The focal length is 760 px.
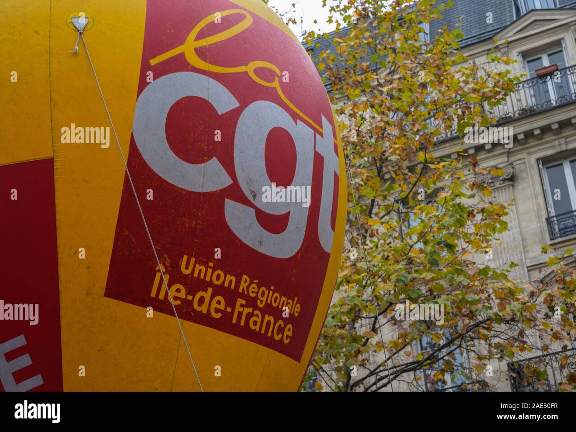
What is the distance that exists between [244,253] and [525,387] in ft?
41.4

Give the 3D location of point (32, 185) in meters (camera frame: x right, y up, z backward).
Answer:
(-1.68, 0.20, -5.00)

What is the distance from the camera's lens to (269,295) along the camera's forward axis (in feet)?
18.5

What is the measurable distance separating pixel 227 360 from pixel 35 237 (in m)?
1.56

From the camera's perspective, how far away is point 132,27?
5.61 metres

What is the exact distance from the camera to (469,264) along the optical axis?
13.7 metres

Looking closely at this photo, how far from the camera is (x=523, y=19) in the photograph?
22876mm

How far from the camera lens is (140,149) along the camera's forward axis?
5.19 meters

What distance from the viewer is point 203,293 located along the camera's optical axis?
521 centimetres

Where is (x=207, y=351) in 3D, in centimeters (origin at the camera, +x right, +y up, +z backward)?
(-56, -94, -524)

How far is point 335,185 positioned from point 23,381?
3.02 metres

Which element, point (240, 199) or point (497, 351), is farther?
point (497, 351)

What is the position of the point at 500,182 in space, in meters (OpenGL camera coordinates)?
(5.95, 0.95, -21.28)

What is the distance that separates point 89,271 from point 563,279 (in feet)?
33.5

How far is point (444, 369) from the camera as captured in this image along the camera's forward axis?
13038 mm

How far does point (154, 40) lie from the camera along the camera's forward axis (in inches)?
220

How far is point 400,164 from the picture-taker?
1529cm

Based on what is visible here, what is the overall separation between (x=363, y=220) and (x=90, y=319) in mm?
9662

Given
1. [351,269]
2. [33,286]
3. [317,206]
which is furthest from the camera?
[351,269]

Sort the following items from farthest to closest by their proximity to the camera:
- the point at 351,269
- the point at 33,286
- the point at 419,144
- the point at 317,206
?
the point at 419,144, the point at 351,269, the point at 317,206, the point at 33,286

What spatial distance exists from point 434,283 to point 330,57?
19.4 feet

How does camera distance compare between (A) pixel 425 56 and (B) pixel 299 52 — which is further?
(A) pixel 425 56

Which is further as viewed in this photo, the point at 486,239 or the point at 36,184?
the point at 486,239
